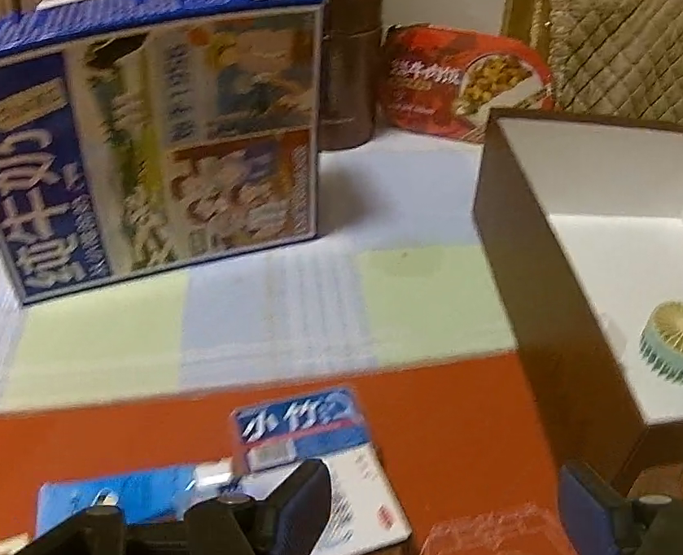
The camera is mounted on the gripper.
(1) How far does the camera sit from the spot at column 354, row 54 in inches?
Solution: 24.1 inches
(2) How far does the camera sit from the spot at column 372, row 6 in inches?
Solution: 23.3 inches
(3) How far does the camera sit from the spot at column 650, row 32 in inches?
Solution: 27.7 inches
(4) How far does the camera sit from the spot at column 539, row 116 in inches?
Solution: 20.0 inches
